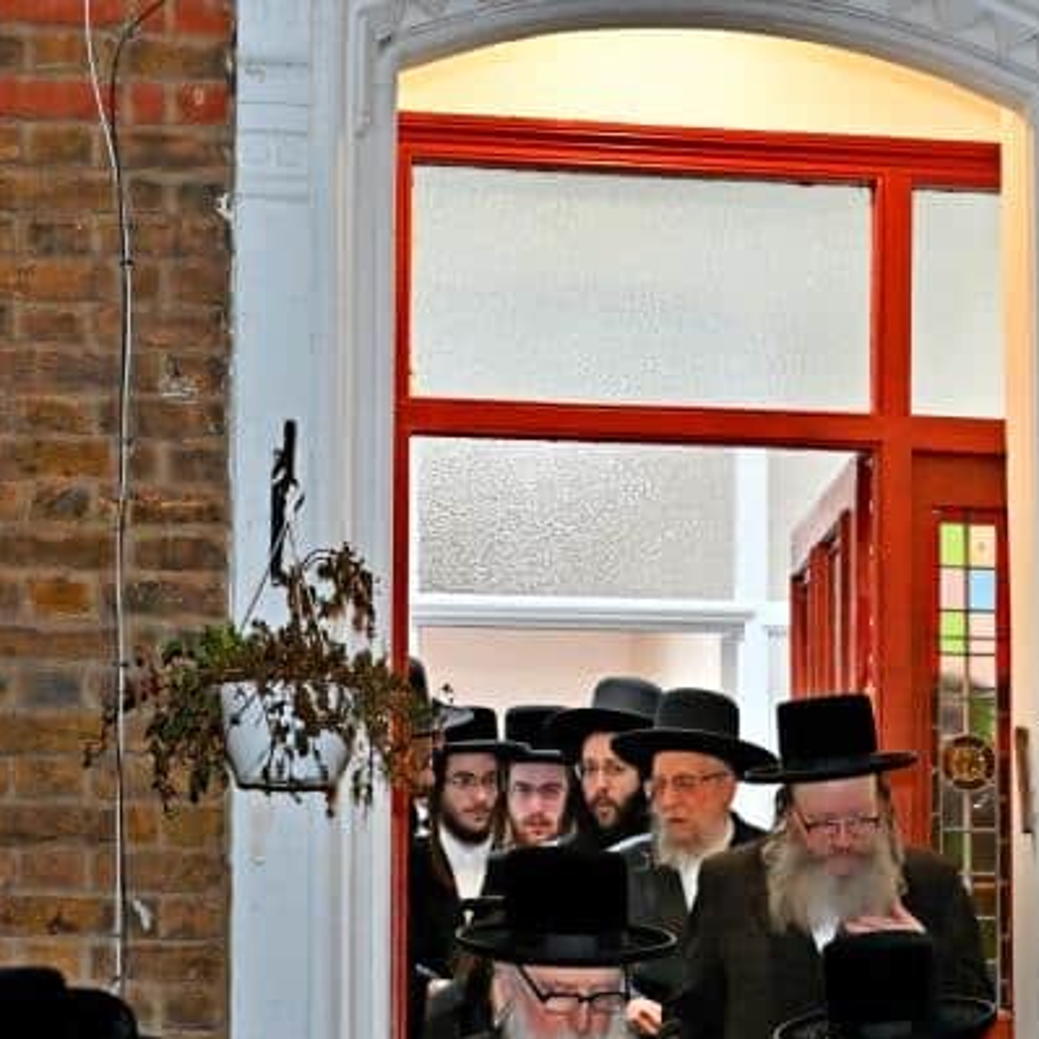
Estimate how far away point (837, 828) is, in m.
5.48
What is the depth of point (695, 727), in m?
6.03
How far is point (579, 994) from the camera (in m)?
4.60
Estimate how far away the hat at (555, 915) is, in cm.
465.0
